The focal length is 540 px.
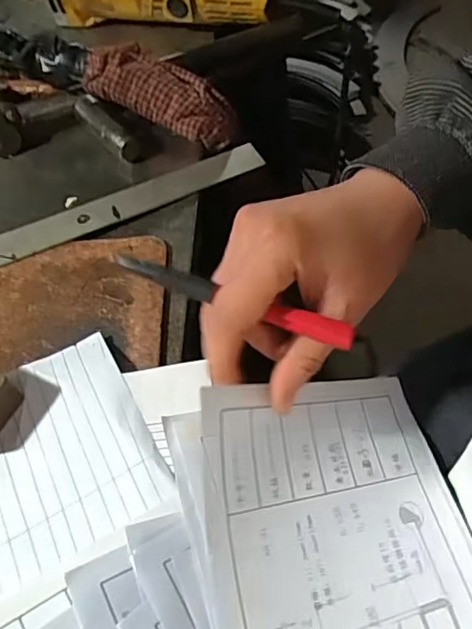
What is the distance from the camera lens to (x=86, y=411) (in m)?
0.301

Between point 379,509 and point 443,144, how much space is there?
0.622 ft

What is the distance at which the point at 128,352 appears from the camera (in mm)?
334

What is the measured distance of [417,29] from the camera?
5.153 feet

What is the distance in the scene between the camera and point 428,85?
27.1cm

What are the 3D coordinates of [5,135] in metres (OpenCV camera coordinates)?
(-0.176, -0.135, 0.440)

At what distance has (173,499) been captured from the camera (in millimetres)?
261

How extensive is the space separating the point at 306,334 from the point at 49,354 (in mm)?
173

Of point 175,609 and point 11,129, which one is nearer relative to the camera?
point 175,609

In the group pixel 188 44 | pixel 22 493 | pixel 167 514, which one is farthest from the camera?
pixel 188 44

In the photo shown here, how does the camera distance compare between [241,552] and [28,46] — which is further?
[28,46]

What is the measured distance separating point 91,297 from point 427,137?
0.731 ft

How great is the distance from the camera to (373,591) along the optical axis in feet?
0.828

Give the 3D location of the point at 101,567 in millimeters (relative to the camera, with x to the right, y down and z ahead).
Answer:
(-57, 108, 228)

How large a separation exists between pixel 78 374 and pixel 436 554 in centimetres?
22.0

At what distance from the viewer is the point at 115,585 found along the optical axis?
8.86 inches

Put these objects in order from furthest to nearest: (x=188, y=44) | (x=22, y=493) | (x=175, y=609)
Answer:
1. (x=188, y=44)
2. (x=22, y=493)
3. (x=175, y=609)

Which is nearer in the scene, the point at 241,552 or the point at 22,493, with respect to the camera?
the point at 241,552

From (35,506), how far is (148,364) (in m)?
0.099

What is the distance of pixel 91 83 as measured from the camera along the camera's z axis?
0.424m

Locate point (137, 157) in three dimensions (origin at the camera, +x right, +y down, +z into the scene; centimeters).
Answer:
(-7.5, -12.0, 43.4)

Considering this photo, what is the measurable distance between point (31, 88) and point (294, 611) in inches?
17.79

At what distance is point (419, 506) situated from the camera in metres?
0.284
